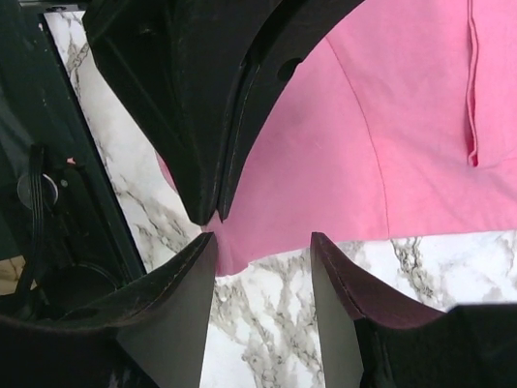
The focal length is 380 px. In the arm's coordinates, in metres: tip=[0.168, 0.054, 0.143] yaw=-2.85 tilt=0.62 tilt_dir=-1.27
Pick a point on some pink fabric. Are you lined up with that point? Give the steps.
Pink fabric: at (431, 119)
Going straight down, the gripper lands at: (270, 175)
Error right in the picture ≈ 0.114 m
Error up in the picture ≈ 0.038 m
Picture right, in the arm's axes = (cos(yaw), sin(yaw)) = (cos(-2.85), sin(-2.85)) = (-0.958, -0.287)
Picture up, in the arm's axes = (-sin(yaw), cos(yaw)) = (0.287, -0.958)
Move = error right * picture right + error up * picture up = 0.114 * (-0.958, -0.287) + 0.038 * (0.287, -0.958) = (-0.098, -0.069) m
Goal = tip + move = (0.168, 0.054) + (-0.098, -0.069) = (0.070, -0.015) m
Distance to move = sqrt((-0.098)^2 + (-0.069)^2) = 0.120 m
Lined up (within 0.02 m)? 0.120 >= 0.02, so no
